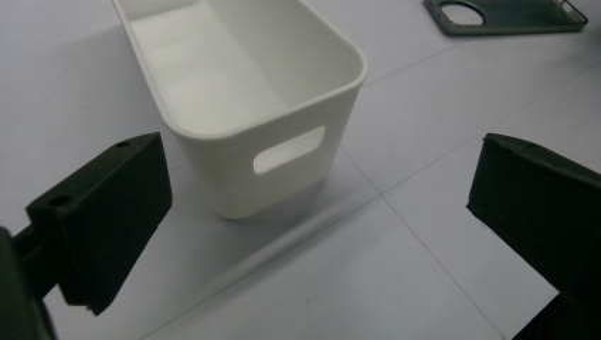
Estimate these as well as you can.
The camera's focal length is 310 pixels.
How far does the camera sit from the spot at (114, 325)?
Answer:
0.163 m
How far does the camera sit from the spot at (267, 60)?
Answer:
0.252 m
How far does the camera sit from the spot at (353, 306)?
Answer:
0.174 m
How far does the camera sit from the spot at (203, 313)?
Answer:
0.169 m
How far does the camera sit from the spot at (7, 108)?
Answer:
0.241 m
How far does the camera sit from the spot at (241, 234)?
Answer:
0.195 m
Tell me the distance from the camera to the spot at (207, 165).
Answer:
0.137 m
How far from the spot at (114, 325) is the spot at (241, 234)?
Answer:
0.082 m
